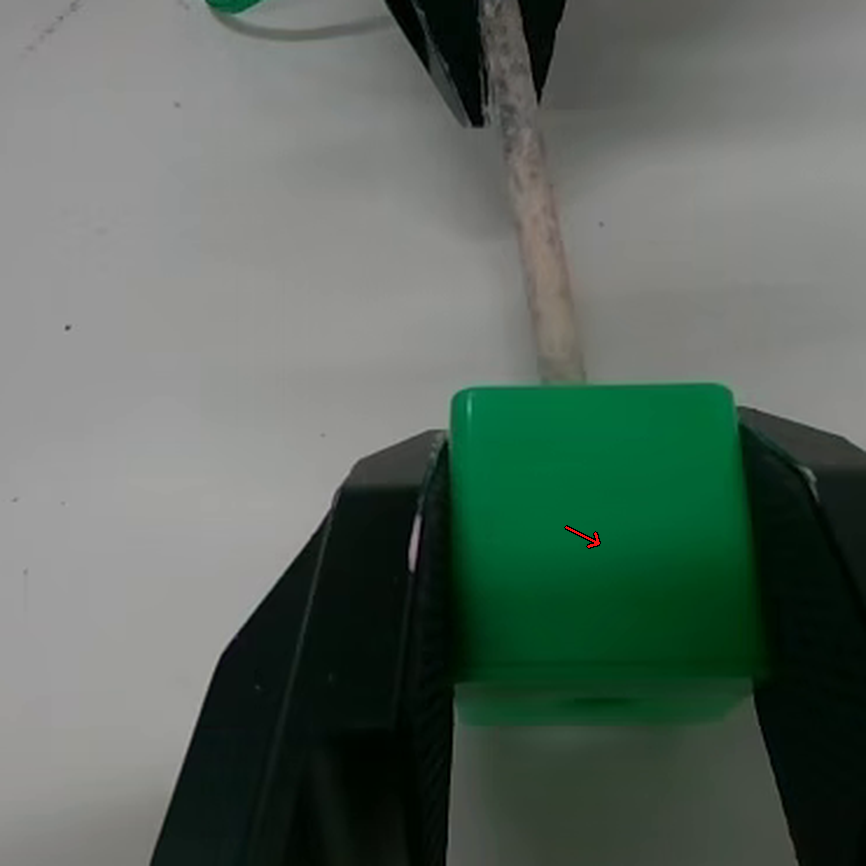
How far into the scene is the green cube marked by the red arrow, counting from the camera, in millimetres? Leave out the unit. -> 79
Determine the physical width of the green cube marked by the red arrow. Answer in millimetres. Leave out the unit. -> 26
